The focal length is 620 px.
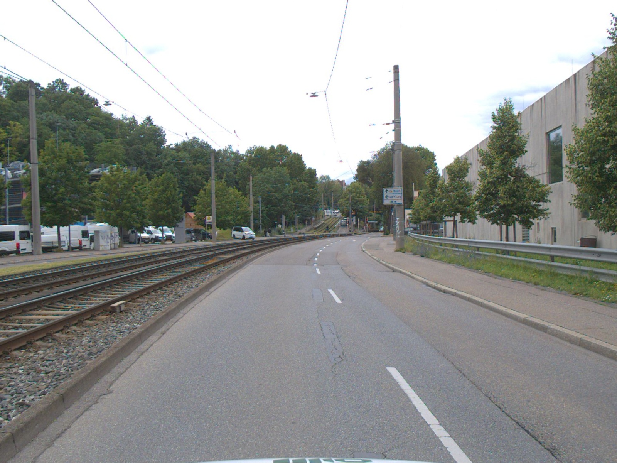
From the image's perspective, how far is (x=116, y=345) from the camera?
23.7 ft

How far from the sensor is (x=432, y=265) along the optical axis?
84.7 feet

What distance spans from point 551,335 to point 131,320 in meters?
6.54

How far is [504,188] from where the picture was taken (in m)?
25.2

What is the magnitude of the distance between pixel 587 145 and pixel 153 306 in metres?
11.2

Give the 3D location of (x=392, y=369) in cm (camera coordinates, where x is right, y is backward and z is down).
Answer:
(93, -695, 146)

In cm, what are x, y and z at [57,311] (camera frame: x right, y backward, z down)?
(-465, -1142, 142)

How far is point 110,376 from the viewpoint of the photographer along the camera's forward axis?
6290 millimetres

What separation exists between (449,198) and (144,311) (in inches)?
1113

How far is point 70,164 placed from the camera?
157 ft

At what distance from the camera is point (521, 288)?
51.4ft

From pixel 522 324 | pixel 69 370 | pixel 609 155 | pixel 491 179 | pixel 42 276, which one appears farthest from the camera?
pixel 491 179

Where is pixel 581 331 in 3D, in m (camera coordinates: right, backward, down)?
(4.03, -9.33, 1.40)

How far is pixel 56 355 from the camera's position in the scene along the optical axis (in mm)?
7190

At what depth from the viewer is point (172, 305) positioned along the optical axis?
11.0 metres

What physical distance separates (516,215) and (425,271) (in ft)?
19.8

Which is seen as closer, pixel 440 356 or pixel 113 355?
pixel 113 355

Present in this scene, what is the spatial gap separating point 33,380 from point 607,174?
14.1 metres

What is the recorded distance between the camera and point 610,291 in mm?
13531

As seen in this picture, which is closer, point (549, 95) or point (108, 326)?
point (108, 326)

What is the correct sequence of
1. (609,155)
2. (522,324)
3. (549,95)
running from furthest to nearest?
(549,95) → (609,155) → (522,324)

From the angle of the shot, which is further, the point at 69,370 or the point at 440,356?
the point at 440,356

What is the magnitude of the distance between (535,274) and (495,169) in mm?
8859
